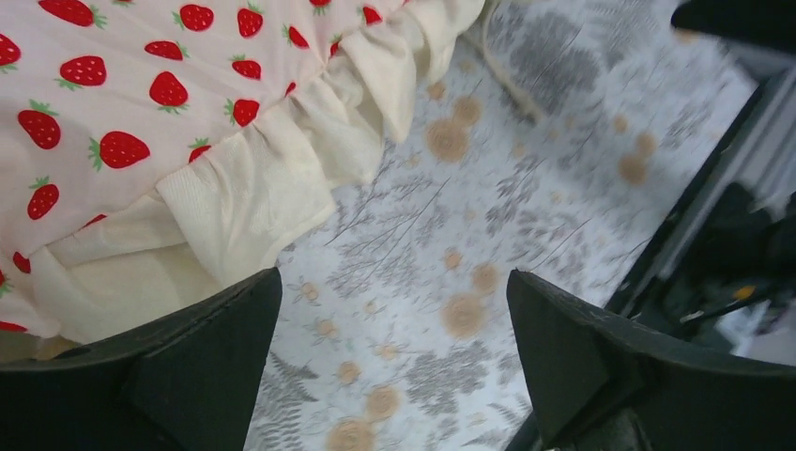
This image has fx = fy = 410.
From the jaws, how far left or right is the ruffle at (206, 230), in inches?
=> left by 3.3
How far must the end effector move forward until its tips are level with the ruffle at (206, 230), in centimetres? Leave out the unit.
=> 3.4
